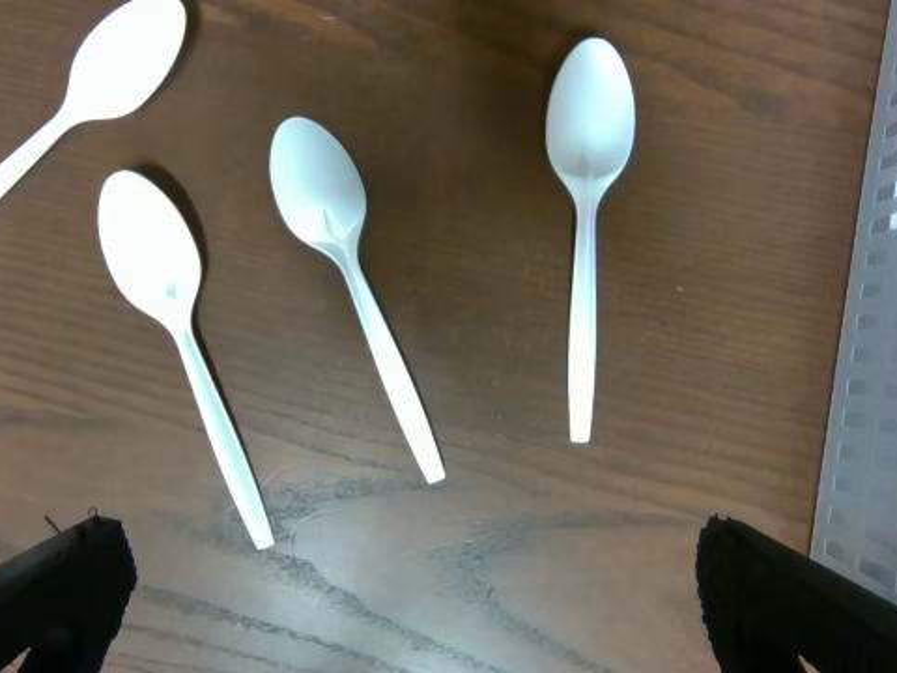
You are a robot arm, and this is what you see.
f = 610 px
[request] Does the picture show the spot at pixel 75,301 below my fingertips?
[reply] Nope.
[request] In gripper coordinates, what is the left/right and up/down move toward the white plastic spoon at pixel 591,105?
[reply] 7.7 cm right; 4.8 cm up.
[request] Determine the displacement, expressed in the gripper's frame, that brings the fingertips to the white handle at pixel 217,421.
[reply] 8.1 cm left; 7.5 cm down; 14.8 cm forward.
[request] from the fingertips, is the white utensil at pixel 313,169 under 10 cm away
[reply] Nope.
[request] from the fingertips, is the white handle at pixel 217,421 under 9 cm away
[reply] Nope.
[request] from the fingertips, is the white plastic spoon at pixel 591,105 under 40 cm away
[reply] Yep.
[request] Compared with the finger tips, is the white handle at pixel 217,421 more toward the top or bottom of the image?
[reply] Top.
